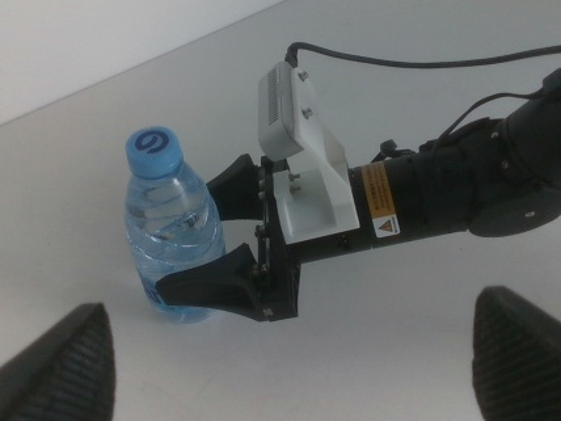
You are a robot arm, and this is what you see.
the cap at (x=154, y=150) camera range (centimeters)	33.6
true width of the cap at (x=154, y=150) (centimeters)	3.0
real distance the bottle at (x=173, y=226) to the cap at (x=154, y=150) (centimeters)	5.5
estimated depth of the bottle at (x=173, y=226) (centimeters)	36.6
